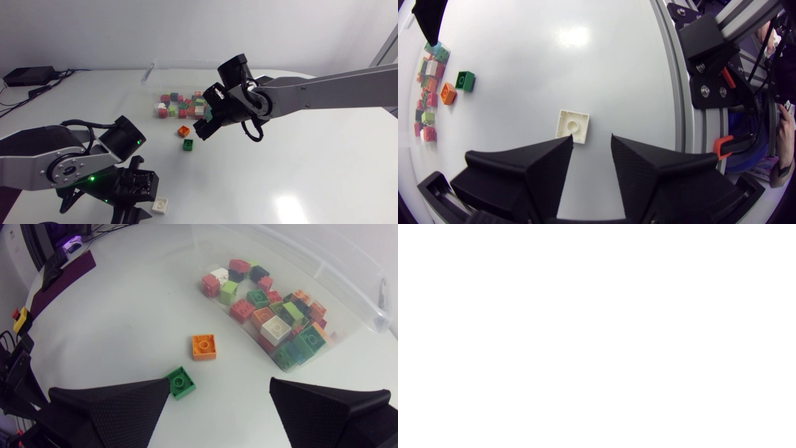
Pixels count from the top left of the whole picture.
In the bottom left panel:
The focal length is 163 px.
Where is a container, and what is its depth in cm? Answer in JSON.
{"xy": [336, 263], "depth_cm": 19.7}
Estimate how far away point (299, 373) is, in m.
0.236
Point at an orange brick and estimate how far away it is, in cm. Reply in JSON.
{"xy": [203, 346], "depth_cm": 23.5}
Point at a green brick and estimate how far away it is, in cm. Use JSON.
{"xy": [180, 384], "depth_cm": 20.5}
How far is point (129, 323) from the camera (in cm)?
26.2
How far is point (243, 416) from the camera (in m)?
0.198
